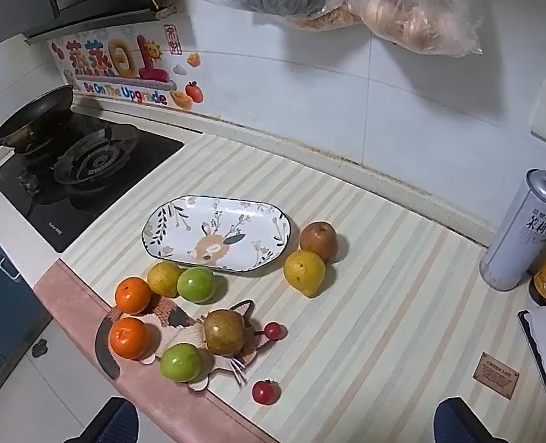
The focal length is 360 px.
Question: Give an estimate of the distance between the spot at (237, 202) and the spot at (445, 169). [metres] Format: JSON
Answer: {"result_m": 0.375}

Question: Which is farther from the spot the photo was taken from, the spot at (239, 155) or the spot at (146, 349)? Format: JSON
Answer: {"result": "spot at (239, 155)"}

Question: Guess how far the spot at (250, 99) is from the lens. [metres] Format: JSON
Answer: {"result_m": 0.738}

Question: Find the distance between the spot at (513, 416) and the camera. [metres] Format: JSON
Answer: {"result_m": 0.370}

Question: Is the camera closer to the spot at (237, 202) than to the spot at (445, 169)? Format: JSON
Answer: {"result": false}

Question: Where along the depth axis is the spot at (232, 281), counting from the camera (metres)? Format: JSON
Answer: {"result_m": 0.576}

